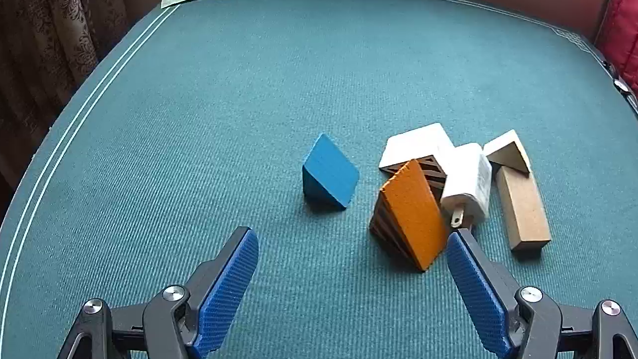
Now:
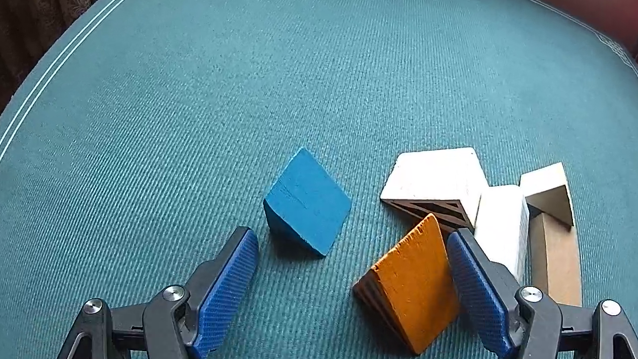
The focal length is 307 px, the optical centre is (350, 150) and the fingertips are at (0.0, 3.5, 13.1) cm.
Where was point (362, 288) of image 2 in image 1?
[375, 219]
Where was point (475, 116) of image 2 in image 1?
[443, 107]
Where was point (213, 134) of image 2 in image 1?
[251, 137]
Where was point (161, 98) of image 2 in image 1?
[202, 117]
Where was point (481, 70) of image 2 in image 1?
[445, 73]
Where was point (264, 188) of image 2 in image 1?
[296, 168]
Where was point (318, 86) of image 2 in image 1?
[322, 98]
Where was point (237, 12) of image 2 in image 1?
[248, 48]
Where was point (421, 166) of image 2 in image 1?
[404, 141]
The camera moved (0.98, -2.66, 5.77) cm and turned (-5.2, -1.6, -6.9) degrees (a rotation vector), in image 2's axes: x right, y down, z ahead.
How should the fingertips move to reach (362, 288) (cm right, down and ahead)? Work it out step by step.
Match in image 1: (375, 219)
Lens distortion: small
Without the rotation = (375, 219) rotated by (5.2, 1.6, 6.9) degrees = (376, 193)
Disparity in y = 193 − 288 = -95 px
Pixels from centre = 193 − 150 = 43 px
Depth = (focal length × move down − pixels from centre × move ahead) ÷ disparity = (307 × (-2.66) − 43 × 5.77) ÷ (-95) = (-816.62 − 248.11) ÷ (-95) = -1064.73 ÷ (-95) = 11.2 cm
Right of the camera ≈ 0.5 cm
Down from the camera ≈ 5.4 cm
From the fingertips = (right, down, depth) − fingertips = (0.5, 5.4, 11.2) − (0.0, 3.5, 13.1) = (0.5, 1.9, -1.9) cm
Between the fingers? maybe
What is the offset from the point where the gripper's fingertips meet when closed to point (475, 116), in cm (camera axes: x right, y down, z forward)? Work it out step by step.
Match in image 1: (443, 107)
Lens distortion: small
Without the rotation = (443, 107) rotated by (5.2, 1.6, 6.9) degrees = (460, 90)
Disparity in y = 90 − 116 = -26 px
Pixels from centre = 90 − 150 = -60 px
Depth = (focal length × move down − pixels from centre × move ahead) ÷ disparity = (307 × (-2.66) − (-60) × 5.77) ÷ (-26) = (-816.62 − (-346.2)) ÷ (-26) = -470.42 ÷ (-26) = 18.1 cm
Right of the camera ≈ 7.9 cm
Down from the camera ≈ -2.1 cm
From the fingertips = (right, down, depth) − fingertips = (7.9, -2.1, 18.1) − (0.0, 3.5, 13.1) = (7.9, -5.6, 5.0) cm
Between the fingers? no
